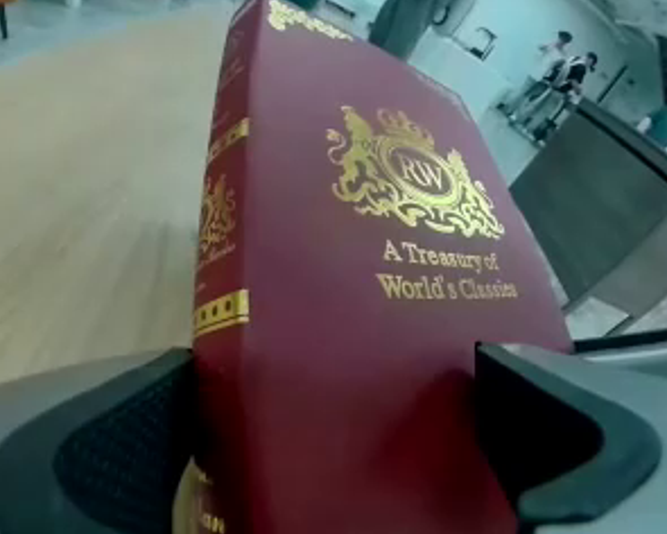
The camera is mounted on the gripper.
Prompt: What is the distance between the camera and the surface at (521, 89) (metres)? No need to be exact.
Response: About 4.5 meters.

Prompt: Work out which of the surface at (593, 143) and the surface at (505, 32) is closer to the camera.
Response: The surface at (593, 143).

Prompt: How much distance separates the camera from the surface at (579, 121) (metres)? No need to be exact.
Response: About 1.3 meters.

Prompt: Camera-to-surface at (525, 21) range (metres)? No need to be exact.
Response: About 3.9 meters.

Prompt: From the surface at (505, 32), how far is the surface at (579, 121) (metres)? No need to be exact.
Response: About 4.4 meters.

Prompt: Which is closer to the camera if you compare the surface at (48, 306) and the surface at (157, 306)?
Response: The surface at (48, 306).

